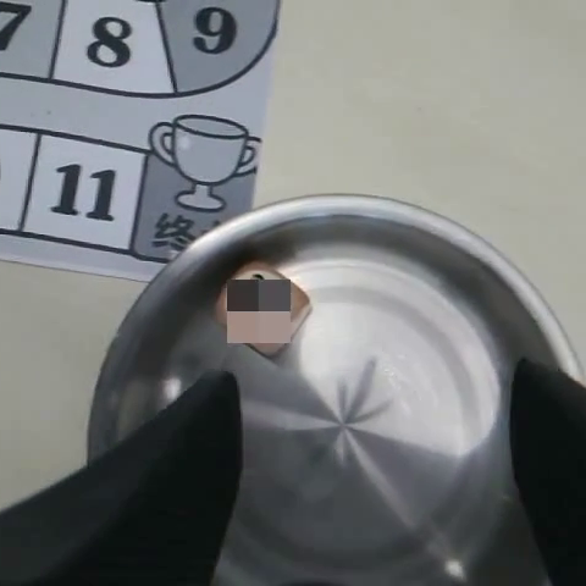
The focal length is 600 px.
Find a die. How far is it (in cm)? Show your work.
Pixel: (261, 308)
Edge pixels: (225, 287), (294, 334)
Size in pixels = √((294 - 225)² + (334 - 287)²) = 83 px
Physical size ≈ 3.2 cm
Depth = focal length × physical size / size in pixels = 600 × 3.2 / 83 = 23.1 cm
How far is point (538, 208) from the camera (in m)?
0.277
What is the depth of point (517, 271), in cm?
22.9
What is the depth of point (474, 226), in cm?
27.4
